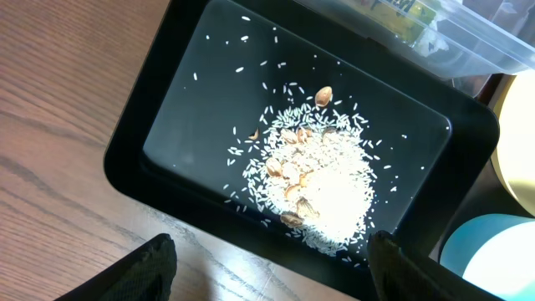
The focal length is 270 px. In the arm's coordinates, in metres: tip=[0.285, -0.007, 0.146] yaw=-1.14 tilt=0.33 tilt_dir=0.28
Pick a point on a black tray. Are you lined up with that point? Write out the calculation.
Black tray: at (435, 128)
Where the gripper would land: (259, 166)
Gap right in the image: about 0.163 m
Gap up in the image: about 0.038 m
Image right, in the arm's axes = (cos(yaw), sin(yaw)) = (cos(-1.14), sin(-1.14)) = (0.418, -0.909)
Image up, in the arm's axes = (-sin(yaw), cos(yaw)) = (0.909, 0.418)
Move = gap right * image right + gap up * image up = 0.163 * (0.418, -0.909) + 0.038 * (0.909, 0.418) = (0.103, -0.132) m
New position = tip + move = (0.285, -0.007) + (0.103, -0.132) = (0.388, -0.139) m
Length of the move = sqrt(0.103^2 + (-0.132)^2) = 0.167 m
Lined up (within 0.02 m)? 0.167 >= 0.02, so no
